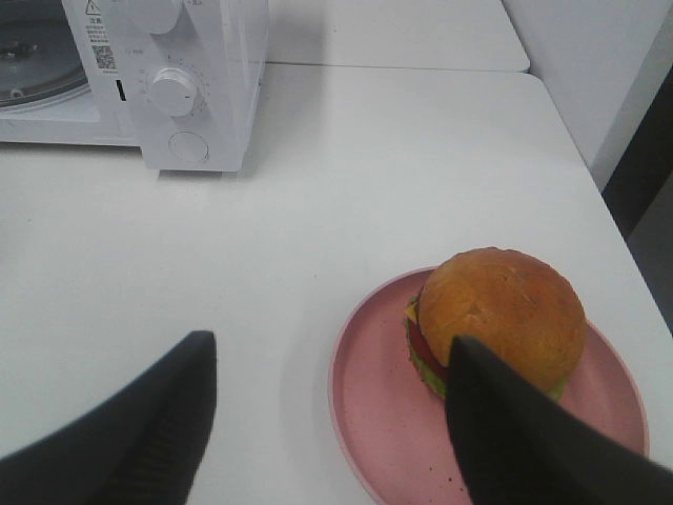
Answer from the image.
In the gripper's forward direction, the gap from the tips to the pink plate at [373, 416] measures 0.17 meters.
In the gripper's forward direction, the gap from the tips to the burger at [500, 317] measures 0.15 meters.
